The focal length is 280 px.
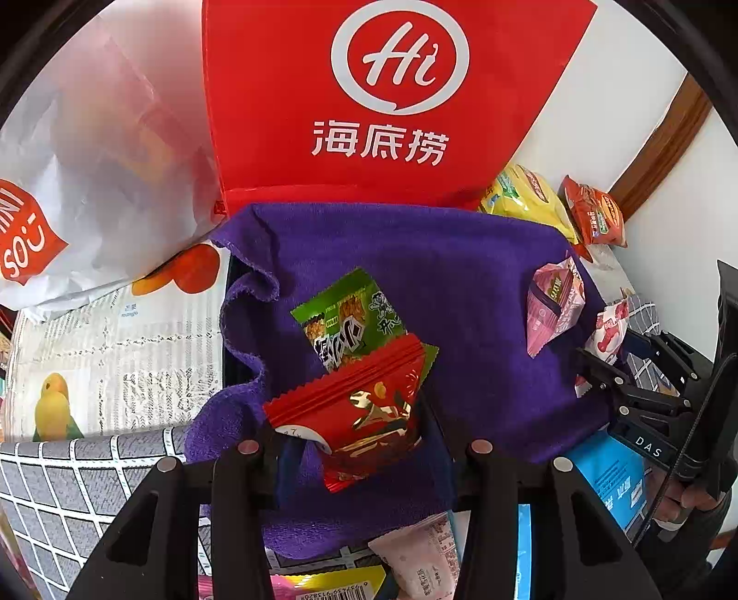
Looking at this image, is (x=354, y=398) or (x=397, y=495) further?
(x=397, y=495)

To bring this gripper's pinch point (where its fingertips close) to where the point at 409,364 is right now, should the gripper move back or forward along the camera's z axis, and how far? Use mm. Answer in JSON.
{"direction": "back", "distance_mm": 41}

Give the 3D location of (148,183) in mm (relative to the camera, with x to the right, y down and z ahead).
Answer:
(-140, -89, 129)

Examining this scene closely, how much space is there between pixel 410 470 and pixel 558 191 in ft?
1.663

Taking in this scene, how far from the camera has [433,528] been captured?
0.427 ft

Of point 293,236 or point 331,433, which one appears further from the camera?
point 293,236

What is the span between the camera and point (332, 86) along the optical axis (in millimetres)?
122

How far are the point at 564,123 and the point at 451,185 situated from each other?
274mm

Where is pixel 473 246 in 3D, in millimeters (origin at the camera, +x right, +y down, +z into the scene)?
(102, -69, 244)

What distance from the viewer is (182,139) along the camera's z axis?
0.145 metres

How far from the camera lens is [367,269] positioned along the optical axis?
21.3 cm

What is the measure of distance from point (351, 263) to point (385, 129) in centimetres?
10.3

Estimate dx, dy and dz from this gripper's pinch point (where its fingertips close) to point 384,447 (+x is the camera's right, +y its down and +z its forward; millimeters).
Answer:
(8, 10, -38)

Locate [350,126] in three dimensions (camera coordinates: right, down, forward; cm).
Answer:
(-0.8, -12.4, 15.1)

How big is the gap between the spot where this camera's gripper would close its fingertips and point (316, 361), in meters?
0.051

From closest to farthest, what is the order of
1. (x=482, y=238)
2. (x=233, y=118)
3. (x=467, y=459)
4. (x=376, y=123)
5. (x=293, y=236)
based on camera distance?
(x=467, y=459)
(x=233, y=118)
(x=376, y=123)
(x=293, y=236)
(x=482, y=238)

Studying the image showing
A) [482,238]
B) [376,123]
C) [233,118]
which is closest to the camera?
[233,118]

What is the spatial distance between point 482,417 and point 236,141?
0.793 feet

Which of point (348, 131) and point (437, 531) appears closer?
point (437, 531)

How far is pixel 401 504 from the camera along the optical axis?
0.116 metres

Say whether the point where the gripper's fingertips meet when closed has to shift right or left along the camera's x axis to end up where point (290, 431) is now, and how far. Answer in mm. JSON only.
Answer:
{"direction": "left", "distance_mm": 22}

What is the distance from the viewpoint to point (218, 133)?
0.426 ft

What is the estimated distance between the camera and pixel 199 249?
0.203m

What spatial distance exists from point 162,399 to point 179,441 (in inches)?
1.37

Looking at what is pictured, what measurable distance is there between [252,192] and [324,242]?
0.068 m

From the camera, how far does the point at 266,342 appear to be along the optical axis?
0.531 ft

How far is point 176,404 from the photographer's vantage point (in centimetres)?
14.6
